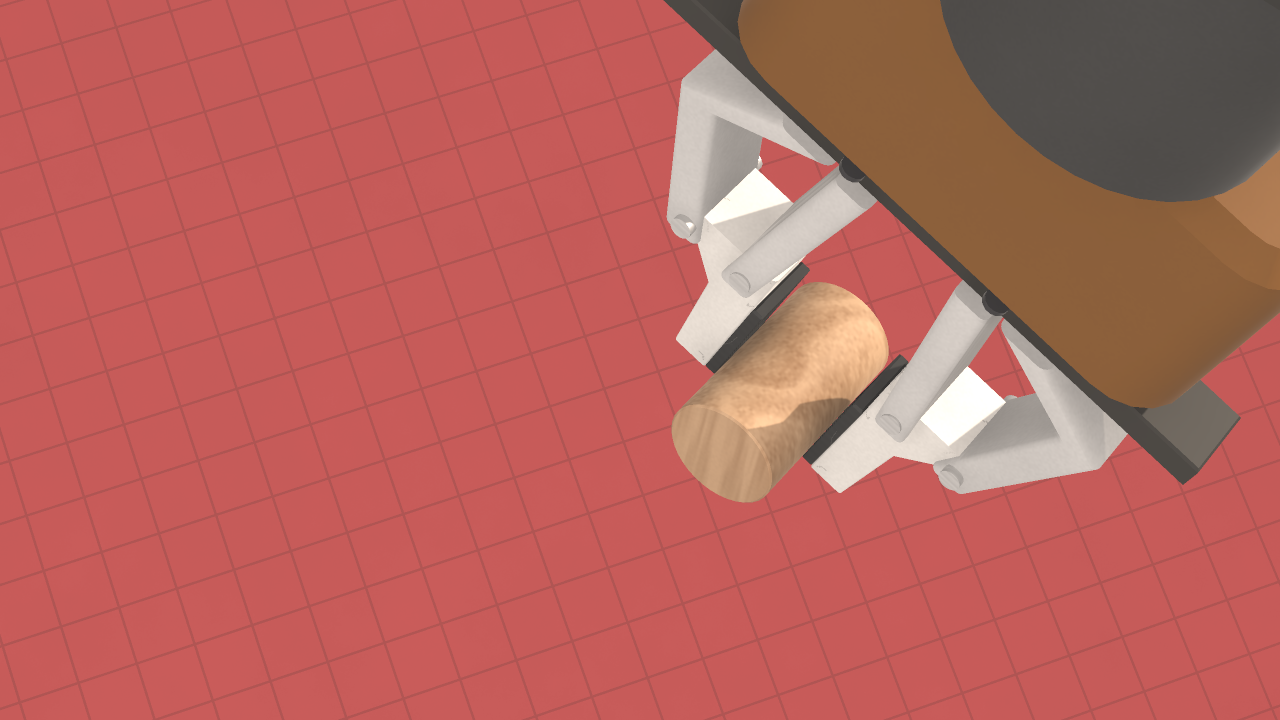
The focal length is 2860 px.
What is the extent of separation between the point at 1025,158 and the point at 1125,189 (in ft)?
0.10

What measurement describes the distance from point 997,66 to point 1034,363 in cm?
8.0

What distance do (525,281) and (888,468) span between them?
0.711ft

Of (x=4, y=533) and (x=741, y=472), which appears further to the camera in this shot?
(x=4, y=533)

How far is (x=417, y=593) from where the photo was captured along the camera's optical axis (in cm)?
147.2

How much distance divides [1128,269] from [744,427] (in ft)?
0.33

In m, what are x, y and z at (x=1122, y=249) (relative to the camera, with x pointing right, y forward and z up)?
(0.079, 0.465, 0.018)

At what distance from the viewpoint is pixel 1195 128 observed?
42.6 centimetres

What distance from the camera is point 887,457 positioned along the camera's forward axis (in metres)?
0.54

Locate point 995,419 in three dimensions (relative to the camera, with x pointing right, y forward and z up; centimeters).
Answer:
(6.7, 53.5, -1.1)

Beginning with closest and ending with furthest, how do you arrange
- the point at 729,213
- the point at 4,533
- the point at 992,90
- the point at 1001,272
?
the point at 992,90
the point at 1001,272
the point at 729,213
the point at 4,533

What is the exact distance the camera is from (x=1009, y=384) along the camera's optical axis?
1.53 m

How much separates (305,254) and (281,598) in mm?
186

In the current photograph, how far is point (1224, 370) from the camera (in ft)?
5.06

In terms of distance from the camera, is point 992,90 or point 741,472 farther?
point 741,472

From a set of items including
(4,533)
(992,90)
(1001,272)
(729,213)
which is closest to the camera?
(992,90)

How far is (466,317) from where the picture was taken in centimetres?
151.5

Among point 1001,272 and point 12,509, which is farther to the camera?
point 12,509

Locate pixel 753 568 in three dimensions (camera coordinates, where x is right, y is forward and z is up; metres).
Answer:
(0.059, 1.491, -0.109)

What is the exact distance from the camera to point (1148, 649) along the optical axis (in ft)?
4.91

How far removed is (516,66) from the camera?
155.6 cm

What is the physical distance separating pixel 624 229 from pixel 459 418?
0.452 feet

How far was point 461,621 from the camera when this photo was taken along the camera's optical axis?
1470 mm
